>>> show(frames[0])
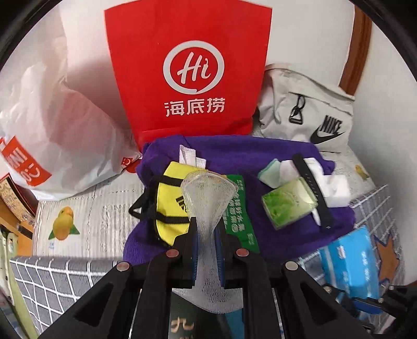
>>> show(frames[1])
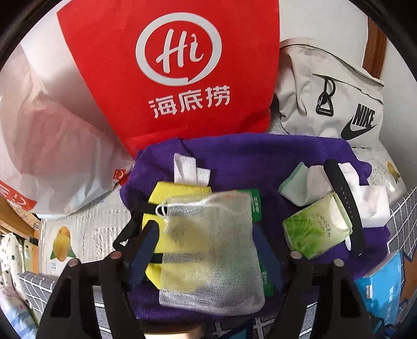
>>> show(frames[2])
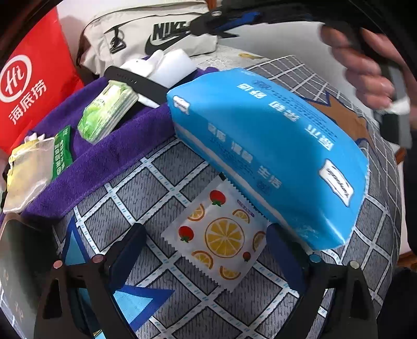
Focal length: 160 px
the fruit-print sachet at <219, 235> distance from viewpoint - 4.4 inches
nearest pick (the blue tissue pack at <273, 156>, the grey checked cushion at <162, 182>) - The blue tissue pack
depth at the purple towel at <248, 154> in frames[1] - 8.4 inches
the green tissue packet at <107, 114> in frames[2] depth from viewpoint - 5.3 inches
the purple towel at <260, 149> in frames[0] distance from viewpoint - 11.3 inches
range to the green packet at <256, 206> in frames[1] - 6.9 inches
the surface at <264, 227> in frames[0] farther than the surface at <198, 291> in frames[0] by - 4.5 inches
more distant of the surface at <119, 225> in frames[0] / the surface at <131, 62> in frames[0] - The surface at <119, 225> in frames[0]
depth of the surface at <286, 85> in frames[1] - 7.7 inches
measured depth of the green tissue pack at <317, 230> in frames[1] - 5.1 inches
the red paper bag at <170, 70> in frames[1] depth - 5.3 inches
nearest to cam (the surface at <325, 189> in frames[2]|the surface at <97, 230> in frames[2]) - The surface at <325, 189> in frames[2]
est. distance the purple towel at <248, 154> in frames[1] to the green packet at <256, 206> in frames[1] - 3.0 inches
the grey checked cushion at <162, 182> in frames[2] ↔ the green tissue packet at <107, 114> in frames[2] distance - 3.8 inches
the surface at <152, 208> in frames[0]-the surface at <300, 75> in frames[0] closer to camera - The surface at <152, 208> in frames[0]
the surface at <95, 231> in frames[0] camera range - 7.8 inches
